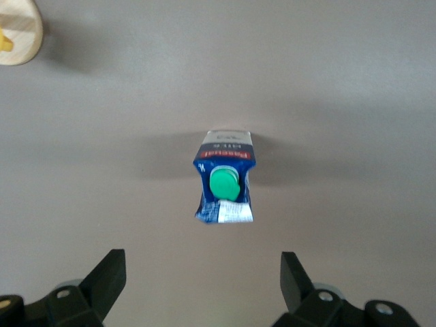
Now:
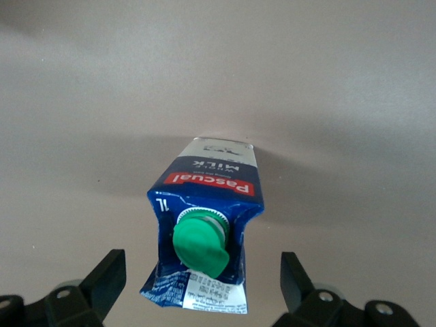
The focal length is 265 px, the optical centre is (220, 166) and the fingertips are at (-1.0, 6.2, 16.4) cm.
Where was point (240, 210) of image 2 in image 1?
[243, 166]
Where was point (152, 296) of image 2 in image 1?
[202, 216]
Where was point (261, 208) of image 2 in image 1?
[254, 163]
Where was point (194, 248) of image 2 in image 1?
[221, 187]
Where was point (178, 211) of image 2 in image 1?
[210, 170]
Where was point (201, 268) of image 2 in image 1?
[226, 196]
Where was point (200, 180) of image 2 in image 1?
[219, 154]
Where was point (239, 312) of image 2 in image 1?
[248, 220]
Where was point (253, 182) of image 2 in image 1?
[249, 151]
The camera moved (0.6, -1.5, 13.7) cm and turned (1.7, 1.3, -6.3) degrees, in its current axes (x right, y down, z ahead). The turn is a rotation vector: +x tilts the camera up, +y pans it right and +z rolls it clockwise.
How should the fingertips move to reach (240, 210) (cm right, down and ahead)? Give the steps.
Same point in image 1: (243, 166)
Lens distortion: small
Without the rotation = (243, 166) rotated by (-1.7, -1.3, 6.3) degrees = (236, 176)
Parallax in y = 176 - 210 = -34 px
Pixels from centre = 176 - 166 = 10 px
Depth = (focal length * move down - pixels from centre * move ahead) / parallax = (265 * (-1.5) - 10 * 13.7) / (-34) = (-397.5 - 137) / (-34) = -534.5 / (-34) = 15.7 cm
Right of the camera = (x - centre x) * depth / focal length = (240 - 220) * 15.7 / 265 = 1.2 cm
Down from the camera = (y - centre y) * depth / focal length = (210 - 166) * 15.7 / 265 = 2.6 cm
From the fingertips = (right, down, depth) - fingertips = (1.2, 2.6, 15.7) - (-1.0, 6.2, 16.4) = (2.2, -3.6, -0.7) cm
If I closed now, would that point be between the fingertips? no
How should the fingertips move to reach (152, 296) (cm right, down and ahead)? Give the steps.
Same point in image 1: (202, 216)
Lens distortion: small
Without the rotation = (202, 216) rotated by (-1.7, -1.3, 6.3) degrees = (190, 222)
Parallax in y = 222 - 296 = -74 px
Pixels from centre = 222 - 166 = 56 px
Depth = (focal length * move down - pixels from centre * move ahead) / parallax = (265 * (-1.5) - 56 * 13.7) / (-74) = (-397.5 - 767.2) / (-74) = -1164.7 / (-74) = 15.7 cm
Right of the camera = (x - centre x) * depth / focal length = (152 - 220) * 15.7 / 265 = -4.0 cm
Down from the camera = (y - centre y) * depth / focal length = (296 - 166) * 15.7 / 265 = 7.7 cm
From the fingertips = (right, down, depth) - fingertips = (-4.0, 7.7, 15.7) - (-1.0, 6.2, 16.4) = (-3.0, 1.5, -0.7) cm
If I closed now, would that point be between the fingertips? maybe
